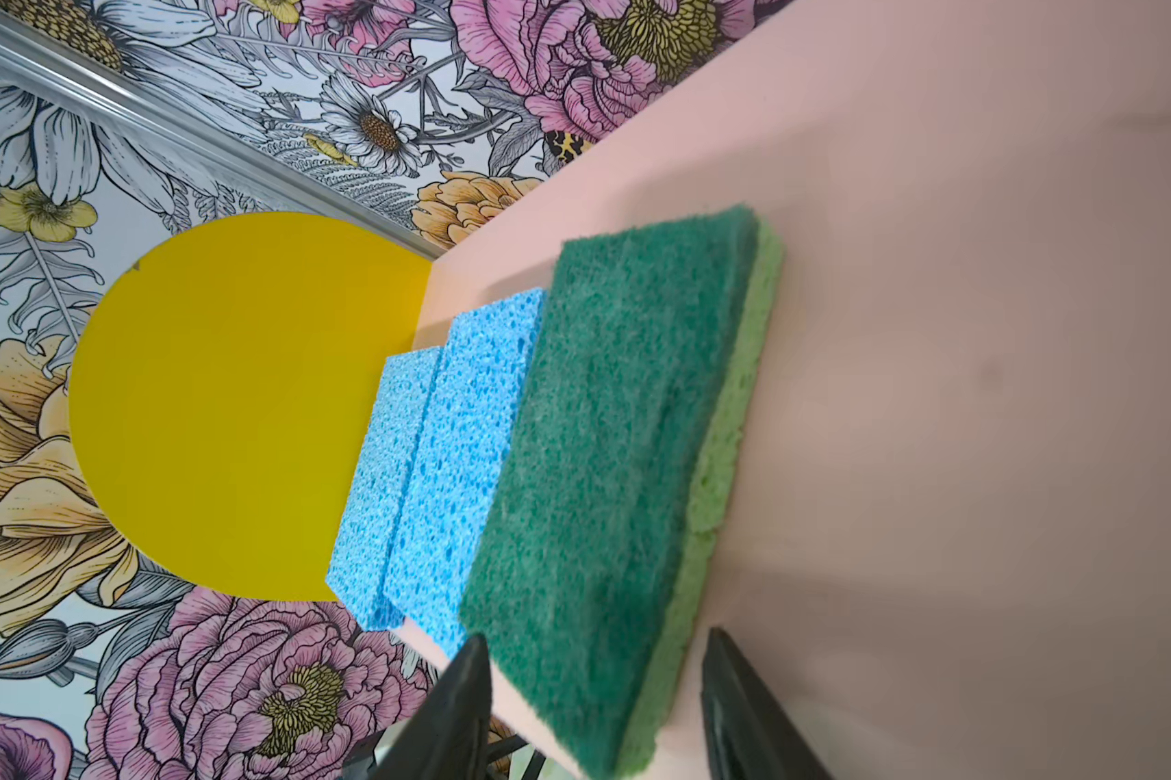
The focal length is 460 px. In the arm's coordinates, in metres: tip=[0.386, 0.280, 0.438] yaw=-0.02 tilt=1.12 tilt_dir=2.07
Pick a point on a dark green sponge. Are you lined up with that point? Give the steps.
Dark green sponge: pixel (613, 471)
Spot straight below the gripper: (605, 655)
Gap right in the picture ≈ 0.004 m
Gap up in the picture ≈ 0.035 m
Picture right, in the arm's axes = (cos(yaw), sin(yaw)) = (cos(-0.02), sin(-0.02)) = (1.000, -0.020)
Picture up, in the arm's axes = (-sin(yaw), cos(yaw)) = (0.020, 1.000)
Move = gap right × picture right + gap up × picture up = 0.004 × (1.000, -0.020) + 0.035 × (0.020, 1.000) = (0.005, 0.035) m
New position = tip + move = (0.386, 0.280) + (0.005, 0.035) = (0.391, 0.315) m
Length of the move = √(0.005² + 0.035²) = 0.035 m
Lined up (within 0.02 m)? 0.035 ≥ 0.02, so no
